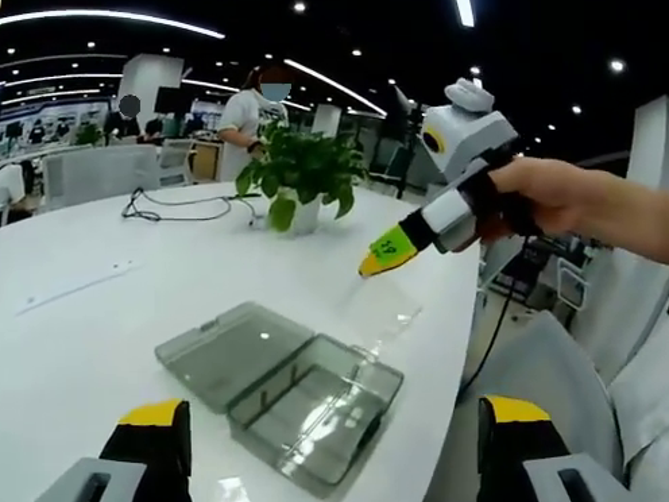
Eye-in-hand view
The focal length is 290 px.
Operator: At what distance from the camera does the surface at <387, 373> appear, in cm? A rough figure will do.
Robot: Depth: 29 cm.
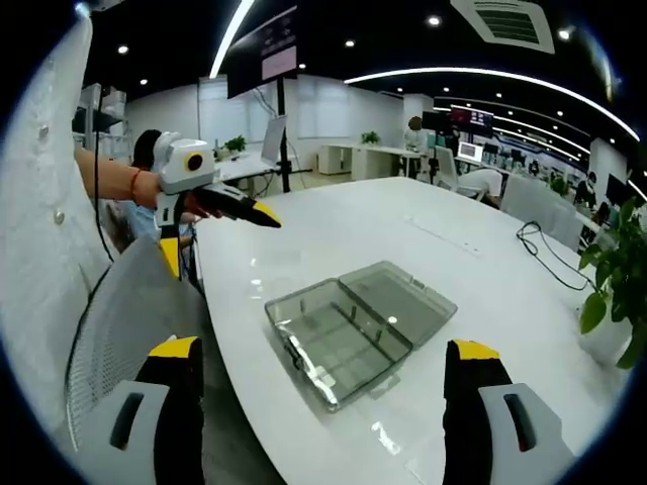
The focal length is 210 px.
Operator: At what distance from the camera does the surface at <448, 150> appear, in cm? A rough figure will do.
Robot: Depth: 152 cm.
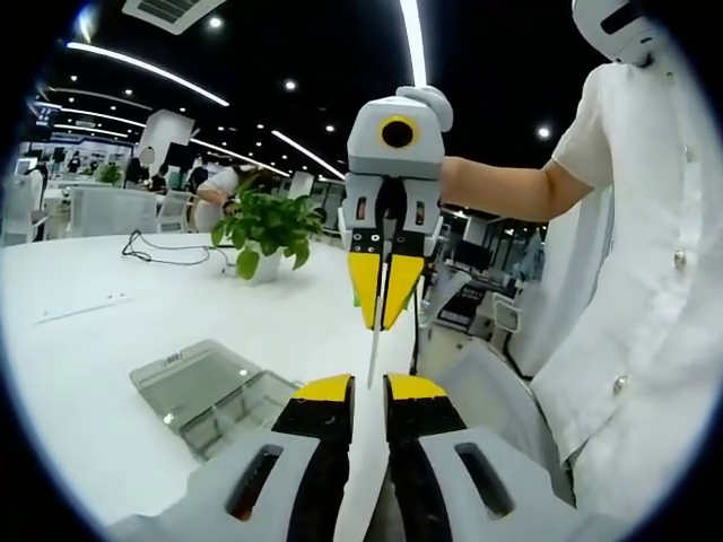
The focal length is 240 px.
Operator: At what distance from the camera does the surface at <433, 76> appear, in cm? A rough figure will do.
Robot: Depth: 203 cm.
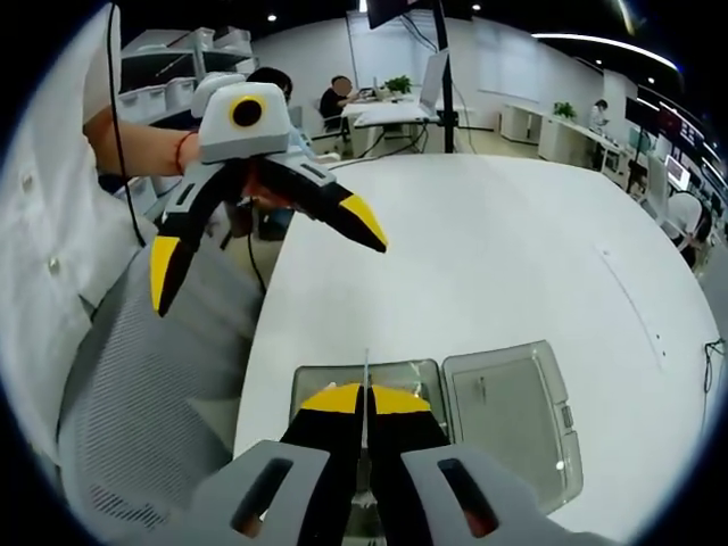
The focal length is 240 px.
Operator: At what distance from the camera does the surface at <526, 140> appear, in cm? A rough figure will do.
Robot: Depth: 318 cm.
